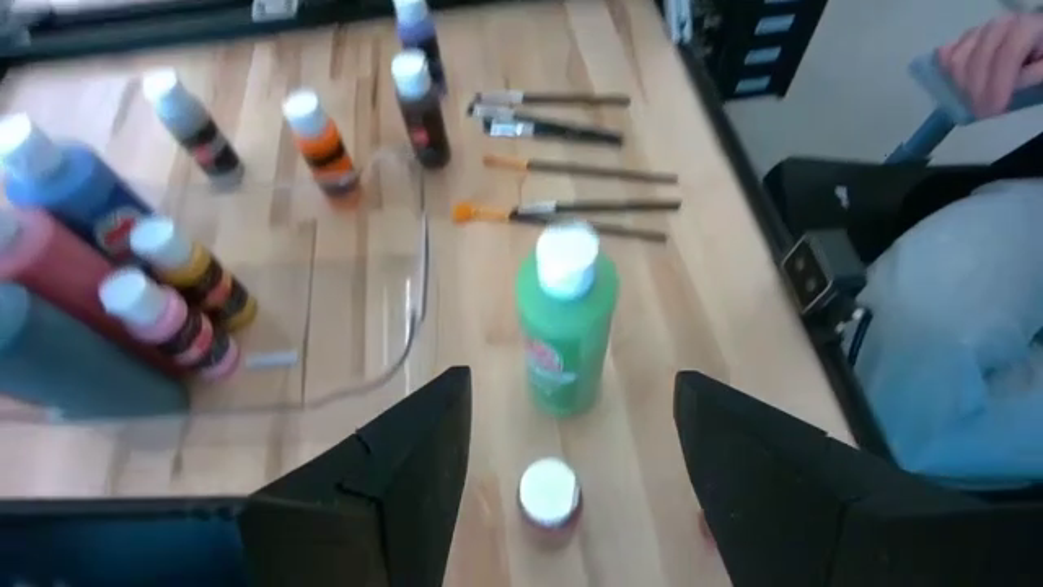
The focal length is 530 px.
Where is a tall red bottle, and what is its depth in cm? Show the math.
Pixel: (49, 261)
Edge pixels: (76, 319), (109, 262)
Span in pixels = √((109 − 76)² + (319 − 262)²) = 66 px
Physical span ≈ 3.7 cm
Depth = focal length × physical span ÷ span in pixels = 530 × 3.7 ÷ 66 = 29.7 cm
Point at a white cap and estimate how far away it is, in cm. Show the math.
Pixel: (566, 245)
Edge pixels: (567, 224), (567, 299)
Span in pixels = 299 − 224 = 75 px
Physical span ≈ 3.4 cm
Depth = focal length × physical span ÷ span in pixels = 530 × 3.4 ÷ 75 = 24.0 cm
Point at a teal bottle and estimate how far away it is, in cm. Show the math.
Pixel: (566, 286)
Edge pixels: (520, 319), (610, 319)
Span in pixels = 610 − 520 = 90 px
Physical span ≈ 4.3 cm
Depth = focal length × physical span ÷ span in pixels = 530 × 4.3 ÷ 90 = 25.3 cm
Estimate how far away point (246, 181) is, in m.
0.482
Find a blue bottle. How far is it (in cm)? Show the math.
Pixel: (62, 180)
Edge pixels: (52, 212), (88, 149)
Span in pixels = √((88 − 52)² + (212 − 149)²) = 73 px
Physical span ≈ 4.3 cm
Depth = focal length × physical span ÷ span in pixels = 530 × 4.3 ÷ 73 = 31.2 cm
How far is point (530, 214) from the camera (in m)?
0.445
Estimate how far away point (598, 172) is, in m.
0.464
